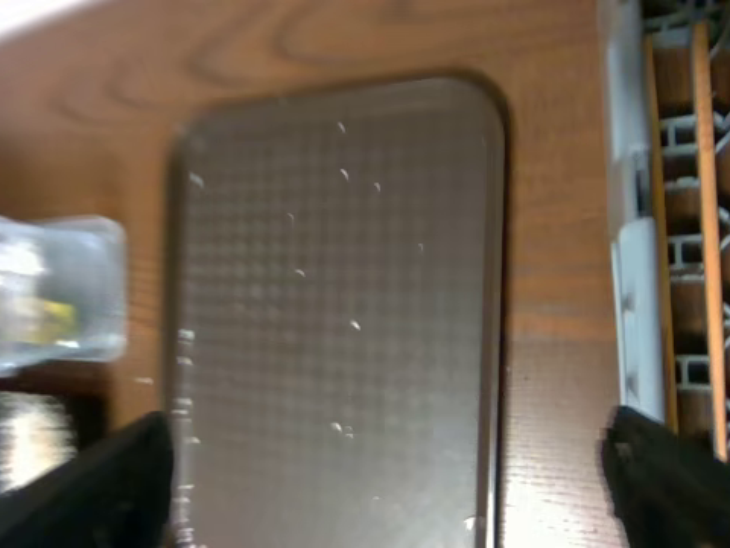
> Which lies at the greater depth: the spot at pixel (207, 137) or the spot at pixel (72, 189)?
The spot at pixel (72, 189).
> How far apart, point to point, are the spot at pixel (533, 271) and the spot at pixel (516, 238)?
About 2.5 cm.
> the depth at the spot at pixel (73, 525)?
About 6.6 cm.
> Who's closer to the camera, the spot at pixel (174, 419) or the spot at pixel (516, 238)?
The spot at pixel (516, 238).
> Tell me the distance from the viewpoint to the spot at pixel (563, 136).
About 31.2 cm.
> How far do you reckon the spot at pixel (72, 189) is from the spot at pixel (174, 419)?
About 27.0 cm.
